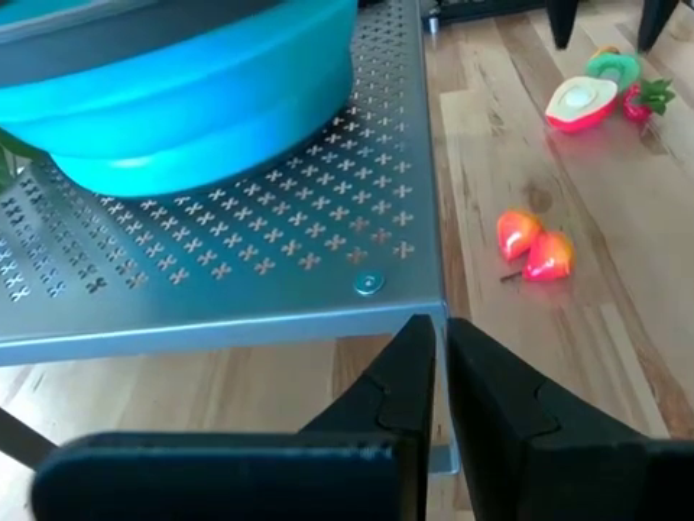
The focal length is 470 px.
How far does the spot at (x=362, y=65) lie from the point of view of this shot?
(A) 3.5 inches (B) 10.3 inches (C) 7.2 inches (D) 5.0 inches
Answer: (B)
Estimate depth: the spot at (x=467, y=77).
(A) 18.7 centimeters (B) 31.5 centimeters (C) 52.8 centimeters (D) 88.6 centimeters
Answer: (C)
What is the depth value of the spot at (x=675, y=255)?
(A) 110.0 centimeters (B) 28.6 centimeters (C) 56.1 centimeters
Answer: (B)
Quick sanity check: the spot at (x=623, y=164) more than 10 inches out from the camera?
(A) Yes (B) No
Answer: (A)
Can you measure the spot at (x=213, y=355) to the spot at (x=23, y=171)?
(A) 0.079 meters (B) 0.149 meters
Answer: (B)
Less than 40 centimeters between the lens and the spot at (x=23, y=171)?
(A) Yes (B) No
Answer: (A)
